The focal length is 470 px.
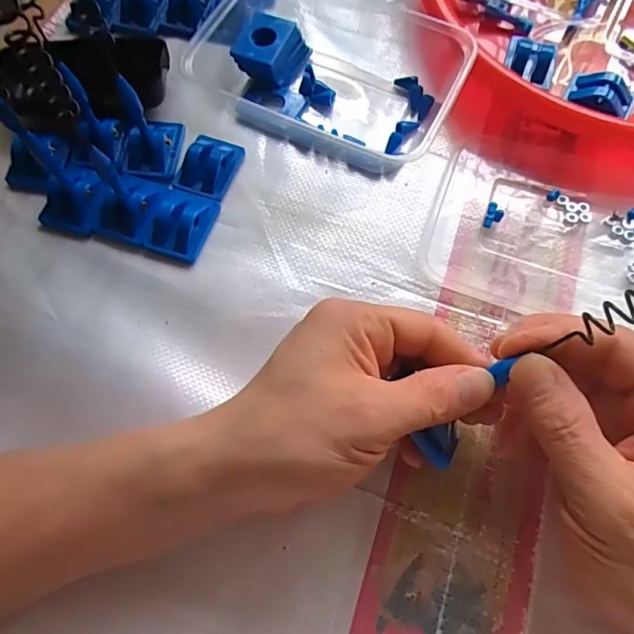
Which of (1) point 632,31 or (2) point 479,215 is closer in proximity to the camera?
(2) point 479,215

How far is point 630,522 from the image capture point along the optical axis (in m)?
0.157

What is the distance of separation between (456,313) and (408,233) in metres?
0.059

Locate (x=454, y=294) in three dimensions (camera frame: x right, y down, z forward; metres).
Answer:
(0.081, -0.013, 0.276)

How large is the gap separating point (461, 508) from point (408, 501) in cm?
2.5

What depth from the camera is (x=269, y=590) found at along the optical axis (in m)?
0.216

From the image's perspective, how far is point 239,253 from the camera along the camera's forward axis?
28.9 centimetres

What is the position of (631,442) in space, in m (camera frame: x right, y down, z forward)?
(0.119, 0.048, 0.177)

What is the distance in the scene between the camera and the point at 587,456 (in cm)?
16.7

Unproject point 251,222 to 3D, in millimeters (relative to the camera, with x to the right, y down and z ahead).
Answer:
(-42, -61, 300)

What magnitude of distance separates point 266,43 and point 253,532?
31.1cm

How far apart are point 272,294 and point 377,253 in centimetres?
6.9

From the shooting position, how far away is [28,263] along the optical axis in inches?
11.22

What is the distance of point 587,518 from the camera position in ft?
0.543

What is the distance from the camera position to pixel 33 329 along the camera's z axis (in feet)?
0.878

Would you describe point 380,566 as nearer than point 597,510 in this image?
No

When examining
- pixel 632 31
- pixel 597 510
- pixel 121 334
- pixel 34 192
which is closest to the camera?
pixel 597 510

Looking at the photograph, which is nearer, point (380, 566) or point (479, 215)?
point (380, 566)

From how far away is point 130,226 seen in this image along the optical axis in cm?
28.8

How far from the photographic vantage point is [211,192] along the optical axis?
0.298 meters

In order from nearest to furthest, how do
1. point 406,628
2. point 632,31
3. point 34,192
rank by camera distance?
point 406,628
point 34,192
point 632,31

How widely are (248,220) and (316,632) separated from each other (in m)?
0.228

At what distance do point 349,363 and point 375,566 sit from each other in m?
0.108
